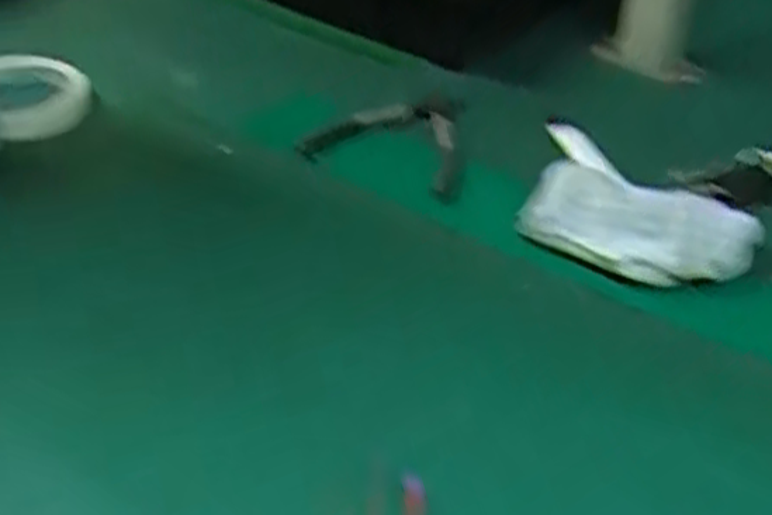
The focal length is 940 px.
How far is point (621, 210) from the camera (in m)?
0.556
